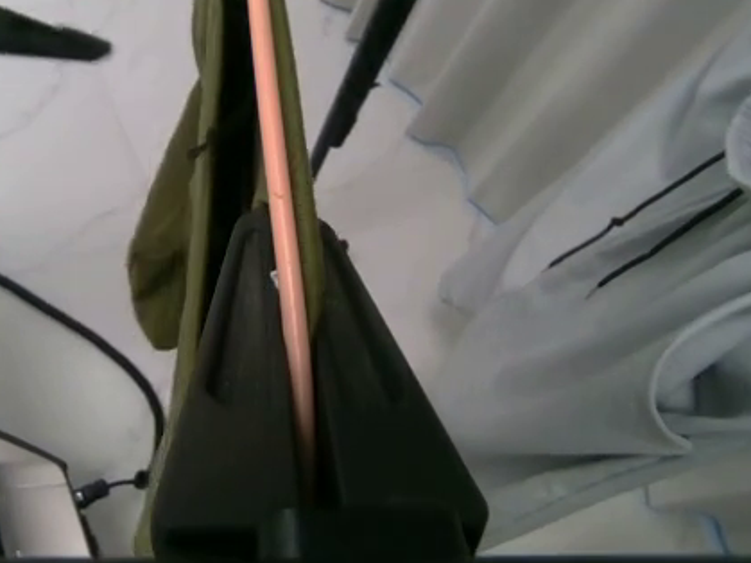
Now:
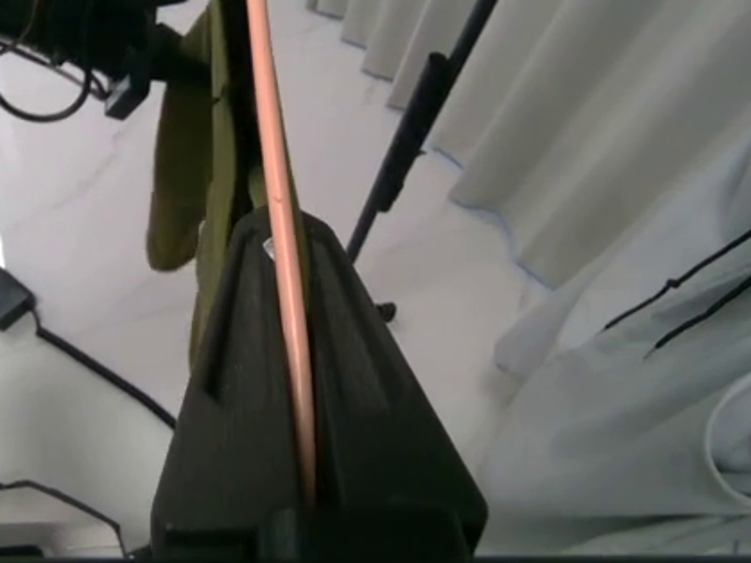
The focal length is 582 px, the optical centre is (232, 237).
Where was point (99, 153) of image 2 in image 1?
[42, 82]
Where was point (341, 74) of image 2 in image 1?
[299, 3]
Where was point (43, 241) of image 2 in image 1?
out of view
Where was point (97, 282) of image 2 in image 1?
[43, 218]
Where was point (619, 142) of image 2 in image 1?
[573, 80]
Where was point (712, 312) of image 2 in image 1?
[654, 251]
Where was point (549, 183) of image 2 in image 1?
[503, 121]
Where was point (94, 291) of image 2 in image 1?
[39, 227]
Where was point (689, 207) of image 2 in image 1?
[638, 145]
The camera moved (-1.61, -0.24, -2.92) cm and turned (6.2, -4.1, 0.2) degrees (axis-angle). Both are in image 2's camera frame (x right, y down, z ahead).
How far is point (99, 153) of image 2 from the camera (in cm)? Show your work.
Match in image 1: (42, 82)
Lens distortion: small
With the camera's turn undone = (42, 82) rotated by (-6.2, 4.1, -0.2) degrees = (90, 151)
Shift in x = 90 - 99 = -9 px, too small to triangulate
Depth by eye ≈ 158.5 cm
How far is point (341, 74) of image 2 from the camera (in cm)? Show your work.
Match in image 1: (299, 3)
Lens distortion: small
With the camera's turn undone = (299, 3) rotated by (-6.2, 4.1, -0.2) degrees = (338, 71)
Shift in x = 338 - 341 = -3 px, too small to triangulate
Depth by eye ≈ 191.9 cm
